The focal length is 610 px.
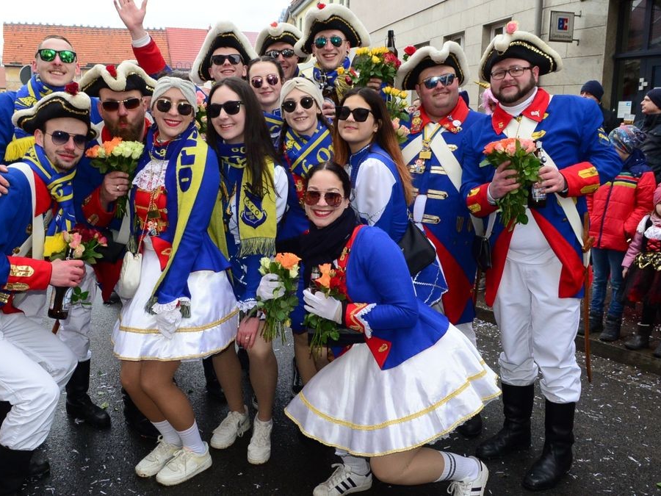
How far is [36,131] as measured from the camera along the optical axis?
3.35 m

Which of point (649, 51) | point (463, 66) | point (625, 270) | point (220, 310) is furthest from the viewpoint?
point (649, 51)

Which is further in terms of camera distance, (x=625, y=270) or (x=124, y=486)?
(x=625, y=270)

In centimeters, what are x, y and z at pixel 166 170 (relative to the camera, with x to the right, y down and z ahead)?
(-91, -43, 336)

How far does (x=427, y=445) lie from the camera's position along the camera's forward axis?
382 centimetres

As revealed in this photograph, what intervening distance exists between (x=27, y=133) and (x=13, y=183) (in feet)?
2.56

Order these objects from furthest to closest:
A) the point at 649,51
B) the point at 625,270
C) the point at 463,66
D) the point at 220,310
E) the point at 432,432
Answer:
1. the point at 649,51
2. the point at 625,270
3. the point at 463,66
4. the point at 220,310
5. the point at 432,432

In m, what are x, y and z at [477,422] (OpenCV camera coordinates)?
(0.97, 1.16, 4.10)

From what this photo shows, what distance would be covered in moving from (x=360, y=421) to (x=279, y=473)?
910mm

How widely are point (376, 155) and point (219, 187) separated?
893 mm

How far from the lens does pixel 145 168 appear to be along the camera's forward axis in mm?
3485

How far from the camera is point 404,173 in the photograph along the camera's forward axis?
3.40 meters

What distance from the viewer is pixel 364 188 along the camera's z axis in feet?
10.8

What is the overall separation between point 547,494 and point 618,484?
1.44ft

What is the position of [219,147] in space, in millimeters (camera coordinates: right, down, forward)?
(-644, -586, 3542)

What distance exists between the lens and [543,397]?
15.1ft

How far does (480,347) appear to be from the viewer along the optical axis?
5799mm

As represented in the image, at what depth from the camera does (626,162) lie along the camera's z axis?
6.16 metres

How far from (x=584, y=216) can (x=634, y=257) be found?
96.0 inches

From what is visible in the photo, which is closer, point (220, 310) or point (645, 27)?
point (220, 310)

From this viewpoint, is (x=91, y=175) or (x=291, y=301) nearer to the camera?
(x=291, y=301)

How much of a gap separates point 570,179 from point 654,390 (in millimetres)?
2478

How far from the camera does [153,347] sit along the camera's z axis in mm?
3203
